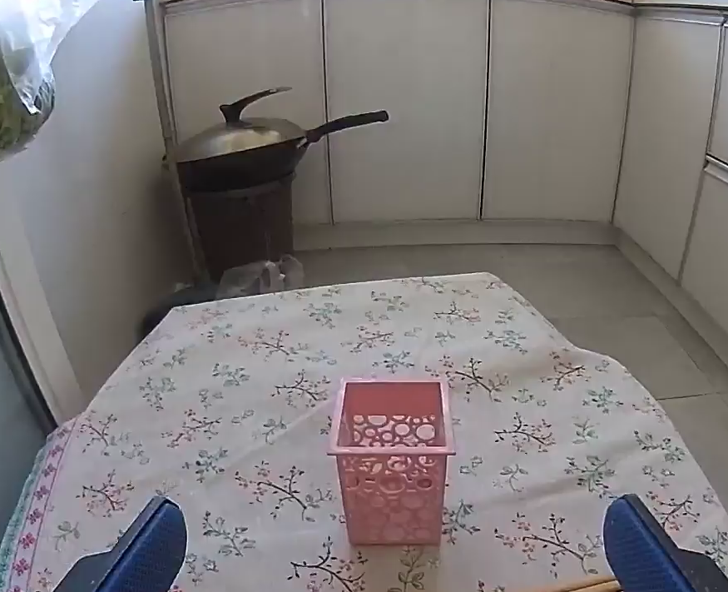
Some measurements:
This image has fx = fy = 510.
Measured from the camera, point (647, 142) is 113.8 centimeters away.
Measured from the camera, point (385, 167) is 131.4 centimeters away.
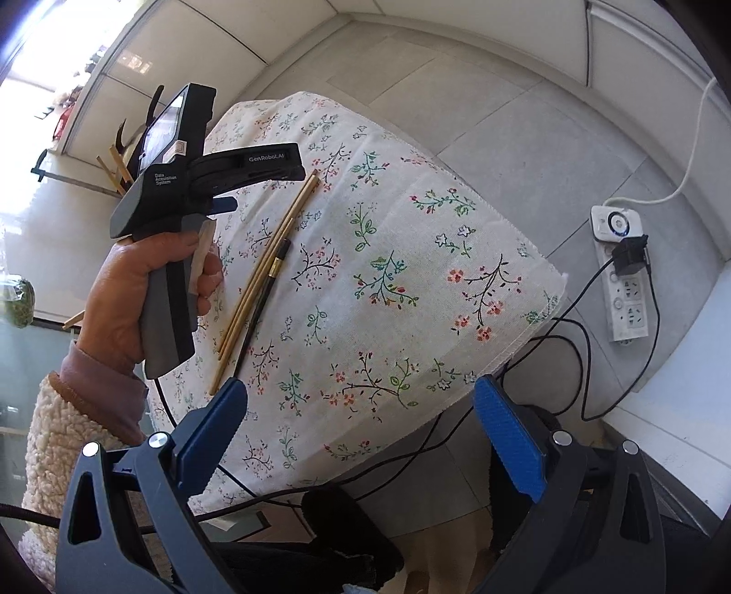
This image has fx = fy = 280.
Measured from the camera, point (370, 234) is 23.3 centimeters away.
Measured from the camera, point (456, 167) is 47.9 centimeters away.
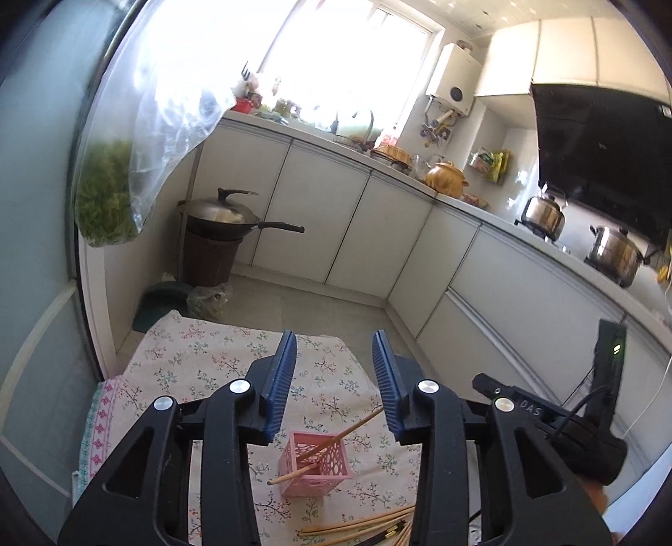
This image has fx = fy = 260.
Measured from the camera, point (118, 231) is 16.8 centimeters away.
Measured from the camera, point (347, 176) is 115.2 centimeters away.
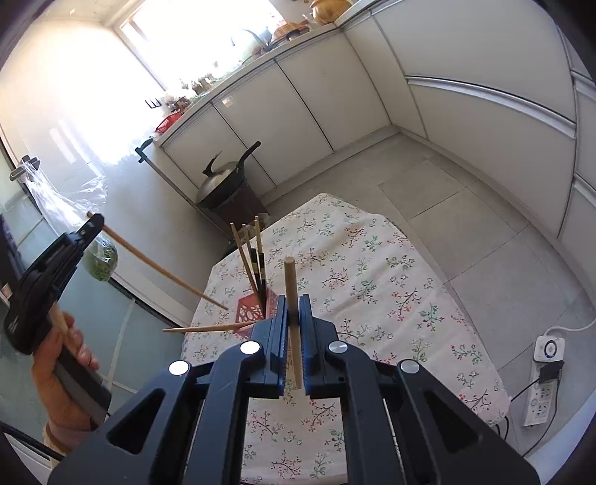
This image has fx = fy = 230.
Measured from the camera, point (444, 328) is 25.8 centimeters away.
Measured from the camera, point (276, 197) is 141.8 centimeters away.
